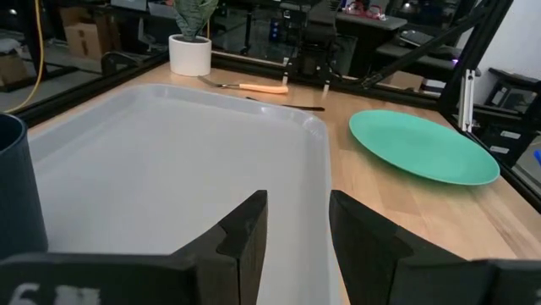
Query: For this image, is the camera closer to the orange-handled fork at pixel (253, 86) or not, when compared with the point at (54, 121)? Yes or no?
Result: No
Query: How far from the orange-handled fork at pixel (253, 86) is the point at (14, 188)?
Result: 19.9 inches
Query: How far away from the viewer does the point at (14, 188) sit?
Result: 6.6 inches
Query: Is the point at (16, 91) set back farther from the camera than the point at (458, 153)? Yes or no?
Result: Yes
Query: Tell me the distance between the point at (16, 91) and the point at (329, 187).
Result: 110.4 inches
